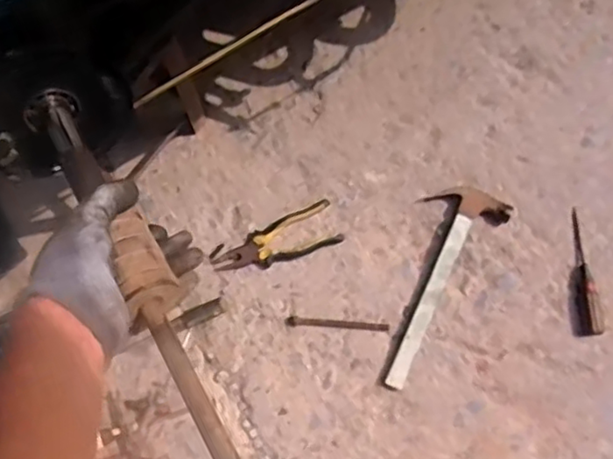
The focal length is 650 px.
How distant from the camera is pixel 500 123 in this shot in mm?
1082

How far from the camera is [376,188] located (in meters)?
1.064

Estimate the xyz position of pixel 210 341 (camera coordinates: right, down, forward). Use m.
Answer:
(-0.150, 0.174, 1.018)

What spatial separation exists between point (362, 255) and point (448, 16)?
0.435 m

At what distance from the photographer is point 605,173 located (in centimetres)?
105.6

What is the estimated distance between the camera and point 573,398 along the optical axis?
0.990 metres

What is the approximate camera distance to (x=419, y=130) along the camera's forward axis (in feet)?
3.521

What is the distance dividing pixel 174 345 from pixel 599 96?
2.962ft

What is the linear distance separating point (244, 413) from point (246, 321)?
0.138 metres

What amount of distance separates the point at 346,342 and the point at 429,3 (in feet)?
1.939

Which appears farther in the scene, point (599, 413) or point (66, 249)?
point (599, 413)

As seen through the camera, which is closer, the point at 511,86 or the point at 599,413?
the point at 599,413

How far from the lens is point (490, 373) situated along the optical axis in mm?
998

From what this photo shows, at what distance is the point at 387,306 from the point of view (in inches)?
40.68

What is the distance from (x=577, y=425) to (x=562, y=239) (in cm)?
28.3

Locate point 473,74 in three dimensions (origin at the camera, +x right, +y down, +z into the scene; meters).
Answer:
(0.278, -0.258, 1.090)

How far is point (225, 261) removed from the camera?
3.363ft

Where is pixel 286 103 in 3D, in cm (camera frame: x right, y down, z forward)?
(-3.3, -21.2, 110.0)

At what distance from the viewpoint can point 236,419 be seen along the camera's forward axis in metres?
0.992

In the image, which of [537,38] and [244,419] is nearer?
[244,419]

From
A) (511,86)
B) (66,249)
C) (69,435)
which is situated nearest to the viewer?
(69,435)

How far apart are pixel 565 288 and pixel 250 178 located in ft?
1.751

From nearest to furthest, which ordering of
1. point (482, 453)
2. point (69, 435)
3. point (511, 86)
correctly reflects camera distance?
point (69, 435), point (482, 453), point (511, 86)
